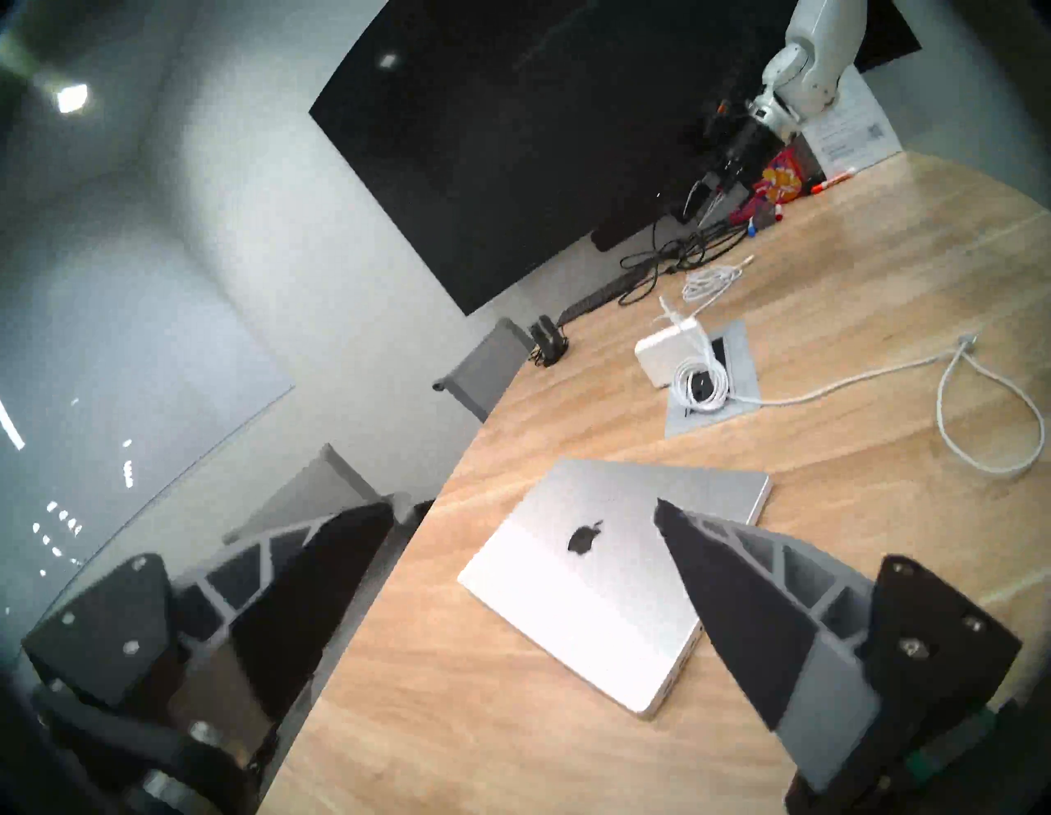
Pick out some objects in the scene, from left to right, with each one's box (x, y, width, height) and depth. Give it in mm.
1. gray chair: [222, 444, 159, 101], 1240 mm
2. black television: [311, 0, 483, 313], 1120 mm
3. gray chair: [433, 318, 102, 104], 1192 mm
4. silver laptop: [459, 459, 311, 257], 380 mm
5. black cable: [617, 216, 130, 90], 1064 mm
6. white power adapter: [635, 317, 69, 71], 564 mm
7. gray paper sheet: [665, 320, 96, 118], 501 mm
8. white coiled cable: [682, 255, 72, 62], 799 mm
9. red snack bag: [729, 145, 75, 79], 916 mm
10. white paper sheet: [802, 65, 100, 113], 760 mm

